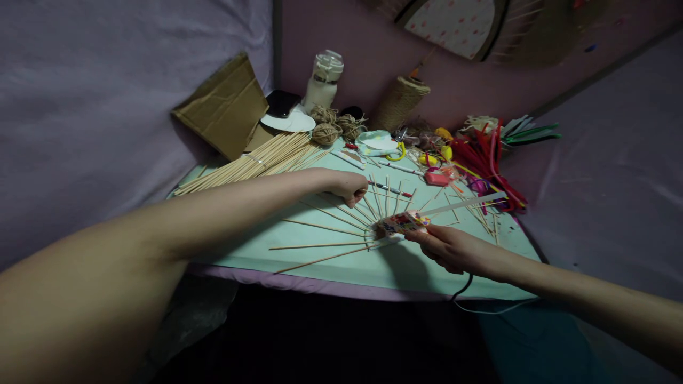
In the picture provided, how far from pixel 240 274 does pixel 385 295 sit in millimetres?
230

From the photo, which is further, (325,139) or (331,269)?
(325,139)

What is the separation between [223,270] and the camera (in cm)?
24.5

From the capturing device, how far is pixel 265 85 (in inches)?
17.33

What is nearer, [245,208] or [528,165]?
[245,208]

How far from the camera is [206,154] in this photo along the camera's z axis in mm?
300

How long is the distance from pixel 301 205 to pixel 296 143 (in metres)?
0.203

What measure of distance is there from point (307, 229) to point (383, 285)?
0.565 feet

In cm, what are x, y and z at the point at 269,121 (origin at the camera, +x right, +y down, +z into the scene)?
(-15.3, -22.3, 40.3)

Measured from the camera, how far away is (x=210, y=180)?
26.6cm

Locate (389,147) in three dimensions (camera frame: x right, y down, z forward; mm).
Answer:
(164, -168, 488)

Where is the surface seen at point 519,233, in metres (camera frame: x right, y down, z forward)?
(0.483, 0.145, 0.437)

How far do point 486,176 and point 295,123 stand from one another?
22.67 inches

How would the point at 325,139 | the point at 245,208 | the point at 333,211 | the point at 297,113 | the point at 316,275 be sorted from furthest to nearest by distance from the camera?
the point at 297,113, the point at 325,139, the point at 333,211, the point at 316,275, the point at 245,208

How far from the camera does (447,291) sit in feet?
0.939

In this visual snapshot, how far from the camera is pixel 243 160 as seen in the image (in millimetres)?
311

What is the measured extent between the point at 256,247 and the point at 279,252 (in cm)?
3.7

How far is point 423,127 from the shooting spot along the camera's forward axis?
54.7 cm

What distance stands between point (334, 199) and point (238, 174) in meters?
0.187

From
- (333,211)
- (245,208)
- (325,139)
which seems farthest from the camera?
(325,139)

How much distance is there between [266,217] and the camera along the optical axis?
191 mm

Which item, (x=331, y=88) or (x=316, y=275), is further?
(x=331, y=88)

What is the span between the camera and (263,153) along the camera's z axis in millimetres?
340
